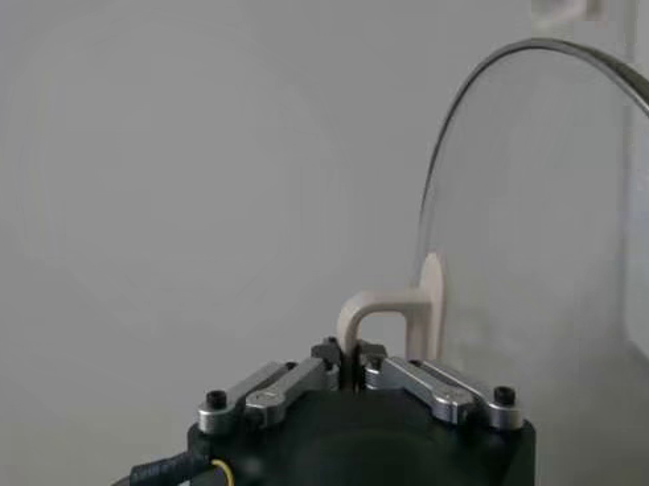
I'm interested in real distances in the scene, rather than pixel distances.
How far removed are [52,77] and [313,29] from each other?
391mm

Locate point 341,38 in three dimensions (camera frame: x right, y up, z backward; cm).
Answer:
(2.3, 27.1, -57.7)

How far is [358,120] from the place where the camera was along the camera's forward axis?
23.81 inches

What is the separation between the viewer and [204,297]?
0.720 metres

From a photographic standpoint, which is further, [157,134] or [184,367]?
[184,367]

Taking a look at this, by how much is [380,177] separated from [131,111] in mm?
377

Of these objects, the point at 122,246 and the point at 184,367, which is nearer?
the point at 122,246

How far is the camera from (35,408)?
83.7 cm

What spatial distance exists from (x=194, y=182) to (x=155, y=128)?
0.096 meters

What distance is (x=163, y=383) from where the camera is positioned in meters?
0.768

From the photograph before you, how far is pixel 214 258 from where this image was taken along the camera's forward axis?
697 mm

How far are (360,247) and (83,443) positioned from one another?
68.6cm

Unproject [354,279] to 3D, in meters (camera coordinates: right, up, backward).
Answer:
(0.047, -0.056, -0.676)

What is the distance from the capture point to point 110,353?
0.769 m

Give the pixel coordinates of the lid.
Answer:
[598, 225]

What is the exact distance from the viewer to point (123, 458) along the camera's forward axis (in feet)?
2.771

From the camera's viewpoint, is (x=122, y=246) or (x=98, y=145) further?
(x=122, y=246)

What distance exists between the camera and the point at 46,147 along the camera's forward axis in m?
0.665
